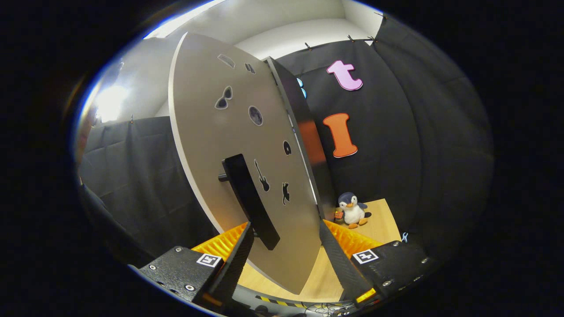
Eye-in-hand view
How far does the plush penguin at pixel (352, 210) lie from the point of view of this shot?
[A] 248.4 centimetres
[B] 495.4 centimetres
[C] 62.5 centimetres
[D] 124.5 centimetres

C

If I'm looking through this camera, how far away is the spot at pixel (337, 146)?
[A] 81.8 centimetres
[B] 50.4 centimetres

A

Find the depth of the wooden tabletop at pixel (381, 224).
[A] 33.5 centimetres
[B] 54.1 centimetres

B

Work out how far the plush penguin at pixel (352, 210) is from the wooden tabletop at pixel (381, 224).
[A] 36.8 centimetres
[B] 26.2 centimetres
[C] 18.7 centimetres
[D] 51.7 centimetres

C

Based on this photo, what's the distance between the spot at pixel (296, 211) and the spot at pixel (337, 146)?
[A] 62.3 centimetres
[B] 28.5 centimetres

A

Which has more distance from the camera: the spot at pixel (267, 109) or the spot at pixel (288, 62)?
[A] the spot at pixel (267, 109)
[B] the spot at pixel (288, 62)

B

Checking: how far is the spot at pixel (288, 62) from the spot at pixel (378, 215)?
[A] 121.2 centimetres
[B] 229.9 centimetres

A

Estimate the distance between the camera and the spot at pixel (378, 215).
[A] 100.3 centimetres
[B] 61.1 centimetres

B

